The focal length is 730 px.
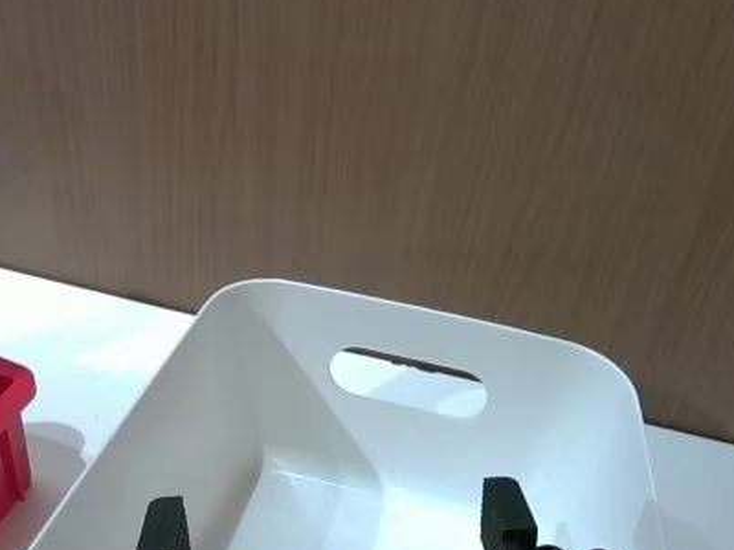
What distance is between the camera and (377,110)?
1.334ft

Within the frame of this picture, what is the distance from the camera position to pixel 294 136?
426 millimetres

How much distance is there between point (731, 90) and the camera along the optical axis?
14.27 inches

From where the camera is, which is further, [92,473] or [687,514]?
[687,514]

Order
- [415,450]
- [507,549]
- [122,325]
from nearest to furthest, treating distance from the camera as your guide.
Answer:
1. [507,549]
2. [415,450]
3. [122,325]

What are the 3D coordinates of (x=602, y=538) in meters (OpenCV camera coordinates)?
(0.098, 0.110, 0.307)

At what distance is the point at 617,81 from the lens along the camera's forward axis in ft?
1.218

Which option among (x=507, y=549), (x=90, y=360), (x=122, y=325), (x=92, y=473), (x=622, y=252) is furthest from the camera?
(x=122, y=325)

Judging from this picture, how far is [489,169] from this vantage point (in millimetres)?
410

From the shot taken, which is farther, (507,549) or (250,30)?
(250,30)

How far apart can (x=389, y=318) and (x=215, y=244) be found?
0.177m

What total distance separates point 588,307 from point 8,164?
393 millimetres

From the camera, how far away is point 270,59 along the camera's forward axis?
0.404 metres

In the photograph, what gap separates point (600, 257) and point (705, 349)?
87 millimetres

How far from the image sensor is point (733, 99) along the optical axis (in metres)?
0.364

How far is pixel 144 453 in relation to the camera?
0.912 feet

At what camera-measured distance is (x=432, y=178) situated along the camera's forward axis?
420mm

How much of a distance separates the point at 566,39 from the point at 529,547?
0.937ft

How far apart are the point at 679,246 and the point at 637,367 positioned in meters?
0.087

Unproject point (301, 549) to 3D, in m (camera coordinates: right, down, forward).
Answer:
(-0.033, 0.138, 0.360)

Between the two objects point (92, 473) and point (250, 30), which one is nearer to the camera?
point (92, 473)

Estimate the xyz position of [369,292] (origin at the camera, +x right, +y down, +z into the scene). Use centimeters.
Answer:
(0.1, 1.1, 47.1)

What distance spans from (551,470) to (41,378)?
307mm
